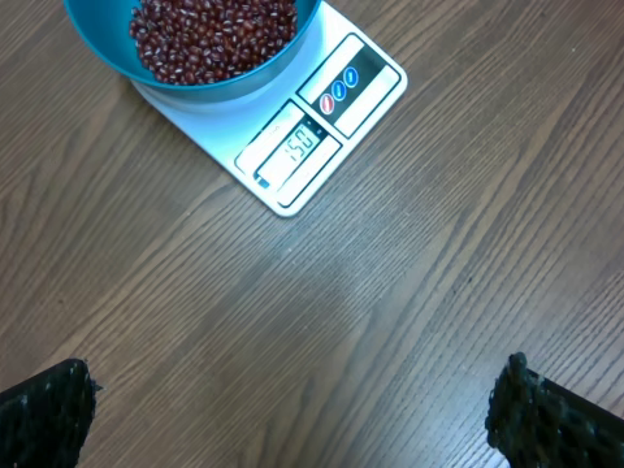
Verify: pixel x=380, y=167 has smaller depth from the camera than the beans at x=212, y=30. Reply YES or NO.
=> NO.
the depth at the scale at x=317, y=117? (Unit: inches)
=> 12.9
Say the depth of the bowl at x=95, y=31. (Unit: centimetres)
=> 26.4
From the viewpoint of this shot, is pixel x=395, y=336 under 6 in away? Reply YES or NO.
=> NO.
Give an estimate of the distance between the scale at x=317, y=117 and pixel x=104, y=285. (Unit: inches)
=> 8.5
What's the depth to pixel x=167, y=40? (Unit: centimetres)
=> 29.7
